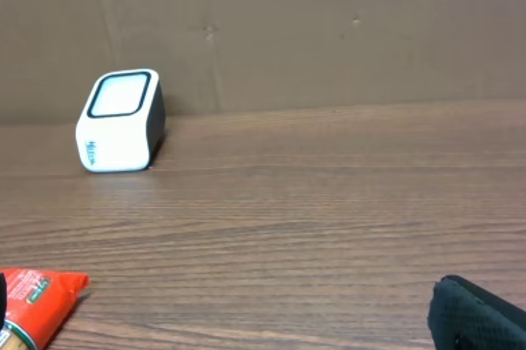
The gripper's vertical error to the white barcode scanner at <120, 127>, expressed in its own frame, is 13.8 centimeters down.
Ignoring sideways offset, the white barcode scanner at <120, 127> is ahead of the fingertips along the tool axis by 39.8 centimeters.
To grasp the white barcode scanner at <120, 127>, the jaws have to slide left.
